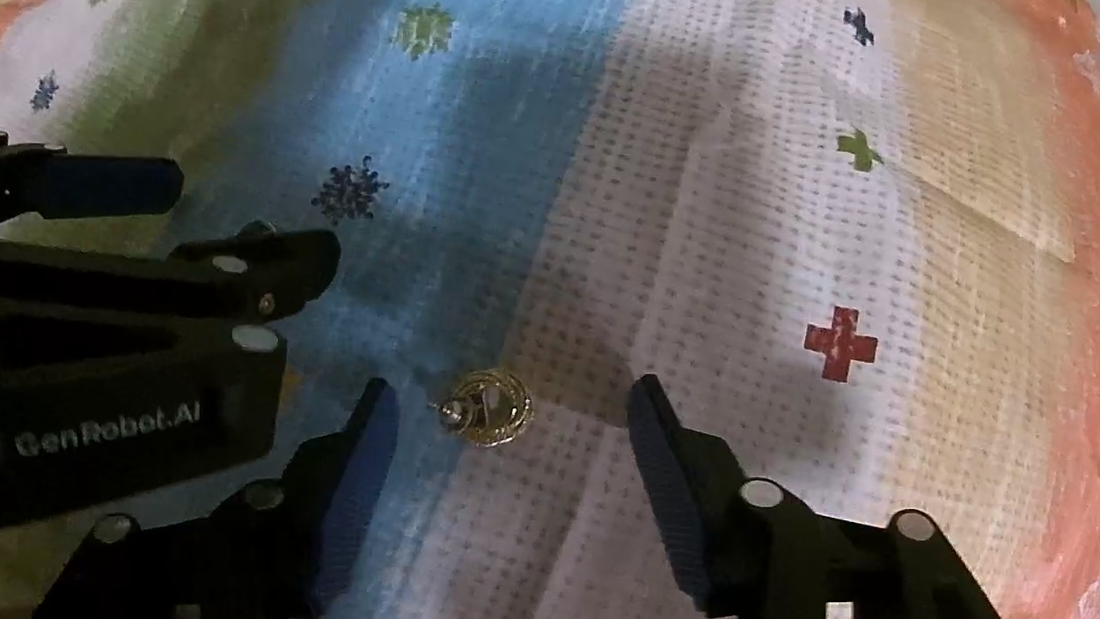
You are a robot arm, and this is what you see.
1. How broad is the gold earring at (491, 408) (cm)?
It's about 1.9 cm across.
2. How far does the camera sit from the gold earring at (491, 408) (cm)?
Somewhere near 12.7 cm.
